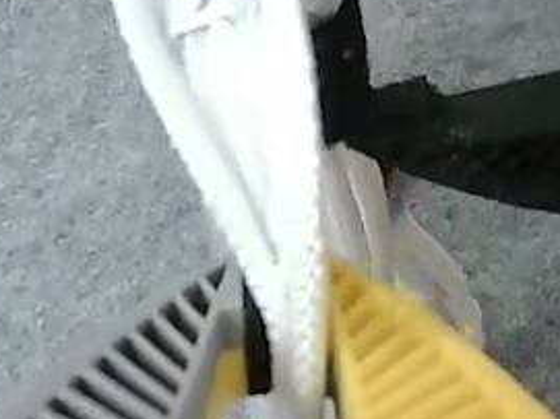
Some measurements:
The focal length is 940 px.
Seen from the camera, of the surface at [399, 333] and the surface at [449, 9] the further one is the surface at [449, 9].
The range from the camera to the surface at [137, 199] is 363 mm.
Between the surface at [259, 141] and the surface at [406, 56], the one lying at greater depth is the surface at [406, 56].
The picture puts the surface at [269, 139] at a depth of 121 mm.
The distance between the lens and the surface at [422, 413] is 101 mm.
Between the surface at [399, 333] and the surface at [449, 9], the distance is 268 mm.
